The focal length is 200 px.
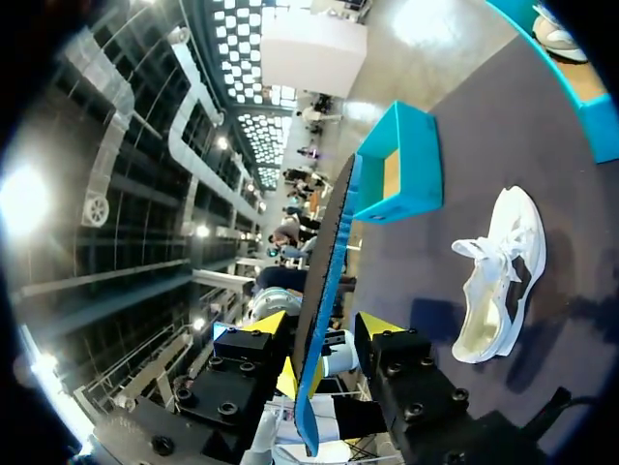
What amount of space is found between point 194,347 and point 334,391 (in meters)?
5.739

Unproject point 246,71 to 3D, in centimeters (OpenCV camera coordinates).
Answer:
(-234.2, -508.2, 433.4)

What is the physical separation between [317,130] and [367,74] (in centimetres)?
336.2

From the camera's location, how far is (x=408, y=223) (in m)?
0.614

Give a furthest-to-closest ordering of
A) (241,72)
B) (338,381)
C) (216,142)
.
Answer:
(216,142)
(241,72)
(338,381)

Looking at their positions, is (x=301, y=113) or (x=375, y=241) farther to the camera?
(x=301, y=113)

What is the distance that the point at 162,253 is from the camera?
4.219m

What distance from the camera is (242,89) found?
5108 mm

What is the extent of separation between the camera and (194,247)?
18.818ft

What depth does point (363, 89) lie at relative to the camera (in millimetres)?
3617

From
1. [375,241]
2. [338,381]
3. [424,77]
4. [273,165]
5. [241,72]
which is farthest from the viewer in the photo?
[273,165]

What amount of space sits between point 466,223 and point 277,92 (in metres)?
7.078

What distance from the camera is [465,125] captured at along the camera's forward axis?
35.4 cm

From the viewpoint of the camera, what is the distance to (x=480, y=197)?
33.0cm

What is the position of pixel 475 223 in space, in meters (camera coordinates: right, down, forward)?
(0.322, -0.031, 0.342)

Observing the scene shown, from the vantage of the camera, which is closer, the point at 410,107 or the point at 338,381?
the point at 410,107

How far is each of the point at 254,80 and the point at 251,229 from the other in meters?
5.323

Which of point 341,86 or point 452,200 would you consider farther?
point 341,86

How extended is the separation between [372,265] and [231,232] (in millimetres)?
7173

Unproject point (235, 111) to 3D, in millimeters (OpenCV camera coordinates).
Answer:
(-3237, -4666, 6001)

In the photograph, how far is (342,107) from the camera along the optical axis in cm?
524.2

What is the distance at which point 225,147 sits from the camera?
633.0cm

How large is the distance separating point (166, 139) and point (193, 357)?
693.7cm
